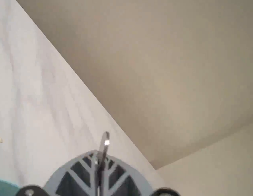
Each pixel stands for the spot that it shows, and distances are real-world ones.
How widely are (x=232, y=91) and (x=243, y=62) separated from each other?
18.6cm

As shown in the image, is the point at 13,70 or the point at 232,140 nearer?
the point at 13,70

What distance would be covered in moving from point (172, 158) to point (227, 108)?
0.516m

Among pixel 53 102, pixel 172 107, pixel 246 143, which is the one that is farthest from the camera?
pixel 246 143

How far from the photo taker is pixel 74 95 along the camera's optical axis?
2.077 feet

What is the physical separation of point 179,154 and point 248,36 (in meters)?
0.880

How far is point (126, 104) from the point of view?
3.554ft

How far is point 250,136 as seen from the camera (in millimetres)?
1283

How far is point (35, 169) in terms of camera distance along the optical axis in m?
0.308

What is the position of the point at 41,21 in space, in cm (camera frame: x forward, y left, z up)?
(77.3, 35.5, 33.0)

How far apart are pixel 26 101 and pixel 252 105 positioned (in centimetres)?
132.2

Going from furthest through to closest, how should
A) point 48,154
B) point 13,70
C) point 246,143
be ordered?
point 246,143 > point 13,70 > point 48,154

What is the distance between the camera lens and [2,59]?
37.4 centimetres

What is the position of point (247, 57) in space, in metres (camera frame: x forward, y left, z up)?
(1.022, -0.647, 0.214)

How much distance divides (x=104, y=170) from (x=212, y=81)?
110.1 cm

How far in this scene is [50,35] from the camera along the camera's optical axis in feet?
2.666

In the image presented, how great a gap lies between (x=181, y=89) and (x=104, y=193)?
1055 mm

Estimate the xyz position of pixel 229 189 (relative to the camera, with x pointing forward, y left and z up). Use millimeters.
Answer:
(1124, -627, -540)

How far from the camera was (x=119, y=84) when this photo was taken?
1006 mm

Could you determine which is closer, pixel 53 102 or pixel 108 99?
pixel 53 102

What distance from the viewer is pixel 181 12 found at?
84.9 centimetres

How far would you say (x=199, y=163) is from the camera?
4.415 feet

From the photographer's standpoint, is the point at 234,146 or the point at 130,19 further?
the point at 234,146
